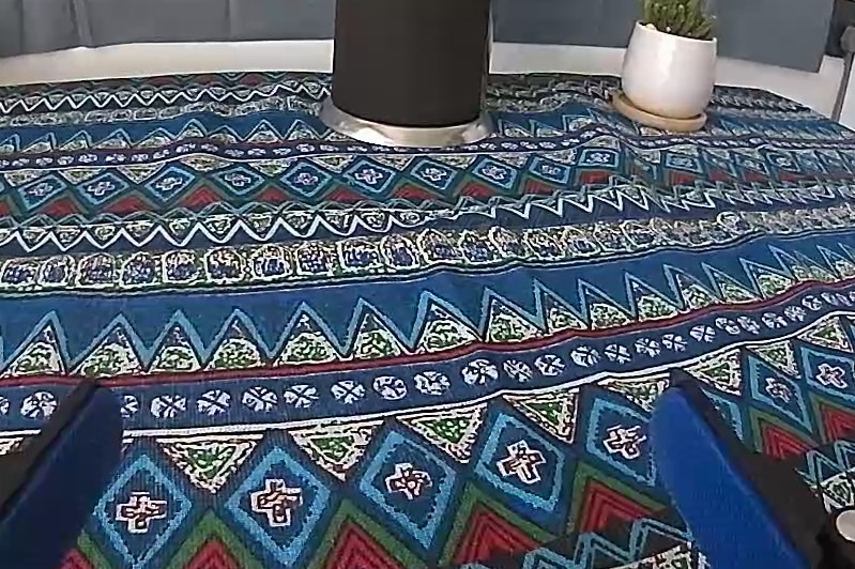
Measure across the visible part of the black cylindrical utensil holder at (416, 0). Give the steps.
True span: about 9.7 cm
Opposite edges: (336, 8), (489, 20)
Span in the image = sqrt((489 - 336)^2 + (20 - 8)^2) = 153 px
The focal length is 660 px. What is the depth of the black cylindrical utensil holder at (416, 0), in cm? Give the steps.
Depth = focal length * true span / span in the image = 660 * 9.7 / 153 = 41.8 cm
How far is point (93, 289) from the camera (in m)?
0.25
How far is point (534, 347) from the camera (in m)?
0.23
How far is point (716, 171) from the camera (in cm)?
41.0
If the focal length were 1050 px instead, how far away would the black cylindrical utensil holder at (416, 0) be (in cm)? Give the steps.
Depth = focal length * true span / span in the image = 1050 * 9.7 / 153 = 66.6 cm
